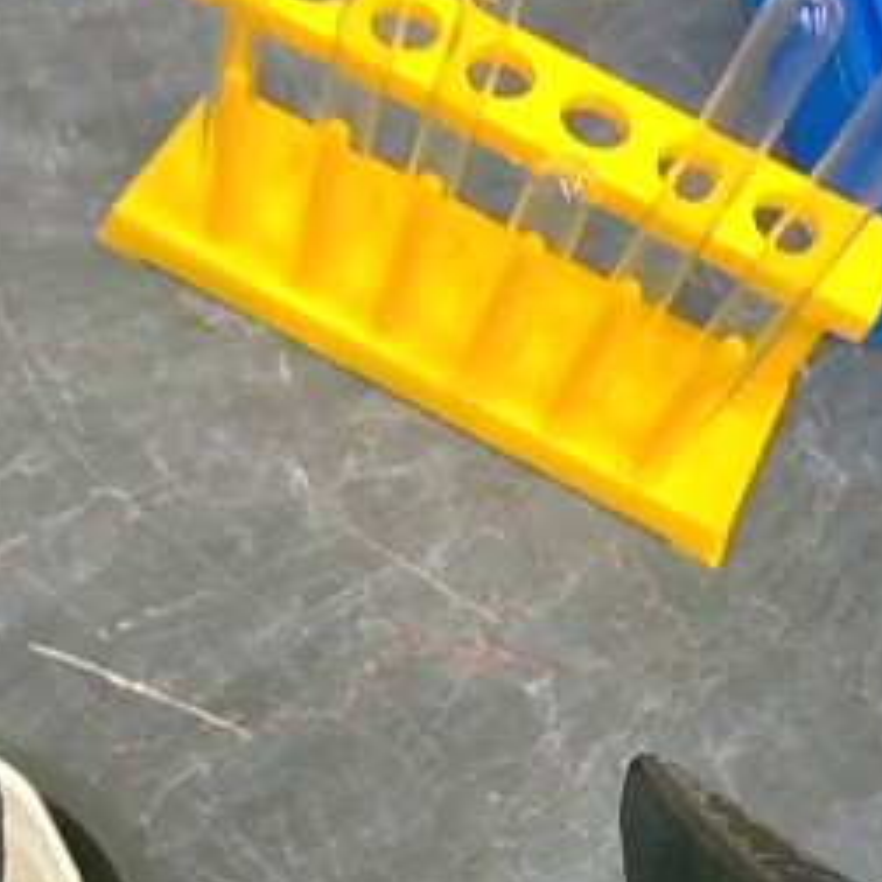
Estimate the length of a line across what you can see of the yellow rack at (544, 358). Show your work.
Physical size ≈ 20.4 cm
Edges: (226, 88), (789, 386)
Size in the image = √((789 − 226)² + (386 − 88)²) = 637 px
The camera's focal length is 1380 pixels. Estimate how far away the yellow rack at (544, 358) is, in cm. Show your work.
Distance = focal length × physical size ÷ size in the image = 1380 × 20.4 ÷ 637 = 44.2 cm
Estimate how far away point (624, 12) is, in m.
0.554
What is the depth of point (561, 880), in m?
0.405
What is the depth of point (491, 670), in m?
0.428
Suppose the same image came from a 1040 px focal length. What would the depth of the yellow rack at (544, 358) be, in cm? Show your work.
Distance = focal length × physical size ÷ size in the image = 1040 × 20.4 ÷ 637 = 33.3 cm
